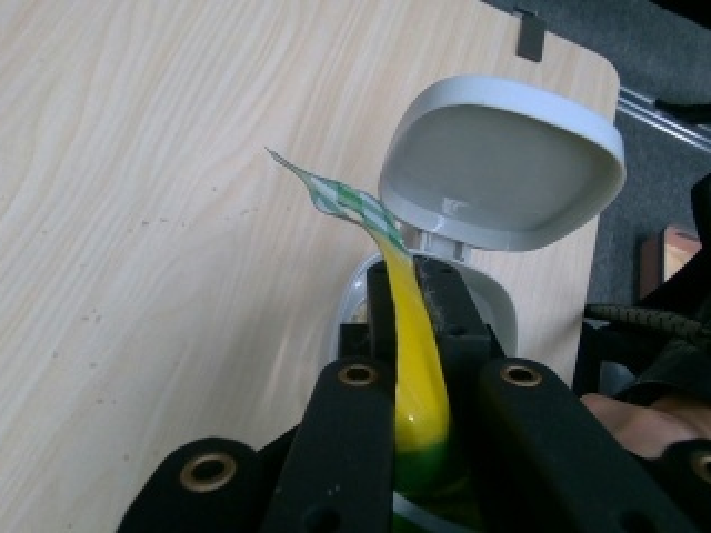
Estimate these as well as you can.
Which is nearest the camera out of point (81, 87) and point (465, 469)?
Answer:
Point (465, 469).
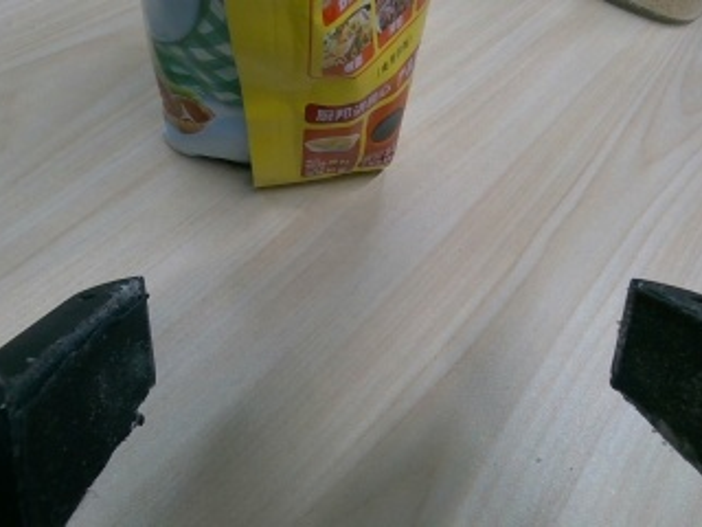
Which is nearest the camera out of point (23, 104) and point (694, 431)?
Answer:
Point (694, 431).
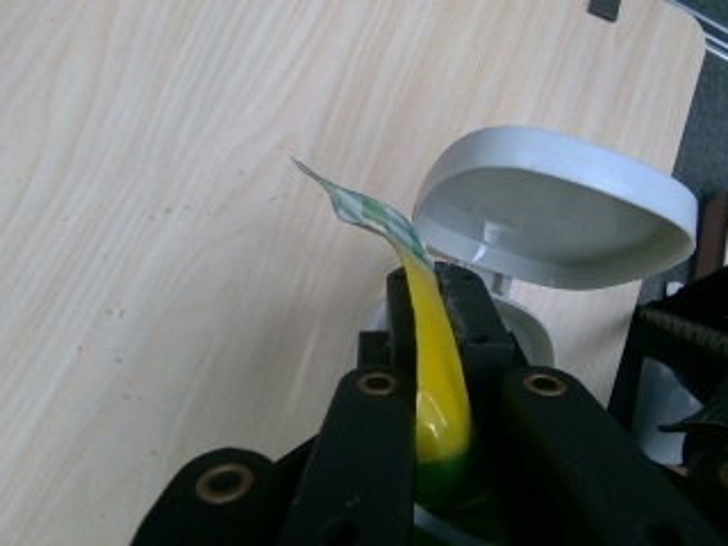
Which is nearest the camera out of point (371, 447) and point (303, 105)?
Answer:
Point (371, 447).
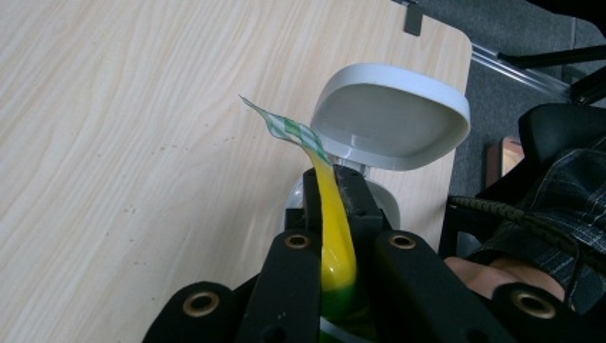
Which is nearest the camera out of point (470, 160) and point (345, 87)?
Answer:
Point (345, 87).
